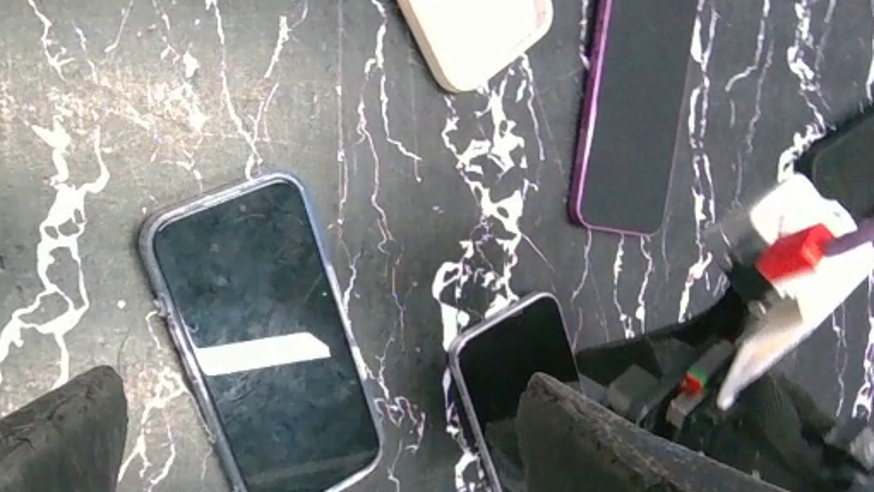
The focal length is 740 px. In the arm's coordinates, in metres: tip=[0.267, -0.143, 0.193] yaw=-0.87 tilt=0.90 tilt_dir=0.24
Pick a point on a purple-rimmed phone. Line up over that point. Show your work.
Purple-rimmed phone: at (633, 98)
Spot straight below the gripper: (118, 305)
Error right in the picture ≈ 0.282 m
Error up in the picture ≈ 0.102 m
Picture right, in the arm's axes = (cos(yaw), sin(yaw)) = (cos(-0.87), sin(-0.87)) = (0.645, -0.764)
Picture up, in the arm's axes = (-sin(yaw), cos(yaw)) = (0.764, 0.645)
Move = error right * picture right + error up * picture up = 0.282 * (0.645, -0.764) + 0.102 * (0.764, 0.645) = (0.260, -0.150) m
New position = tip + move = (0.267, -0.143) + (0.260, -0.150) = (0.527, -0.293) m
Length of the move = sqrt(0.260^2 + (-0.150)^2) = 0.300 m
Lined up to begin with (within 0.02 m)? 0.300 >= 0.02, so no
